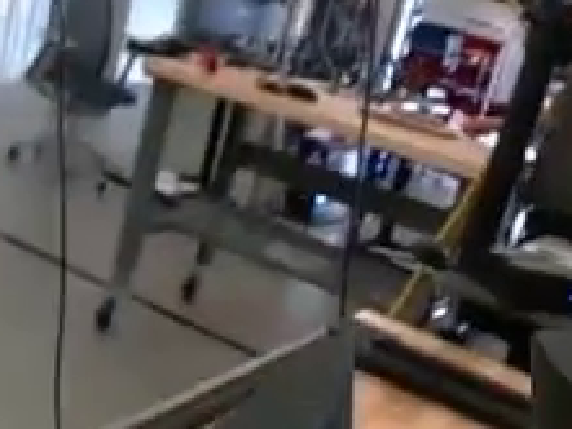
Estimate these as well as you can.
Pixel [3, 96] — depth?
5.68 m
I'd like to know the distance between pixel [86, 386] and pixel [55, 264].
1.09 m
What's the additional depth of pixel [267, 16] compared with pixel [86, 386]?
2.05 m
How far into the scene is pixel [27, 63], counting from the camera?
5.57 m
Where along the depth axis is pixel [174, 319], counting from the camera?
3.55 m
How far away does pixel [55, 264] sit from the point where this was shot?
3.81 m
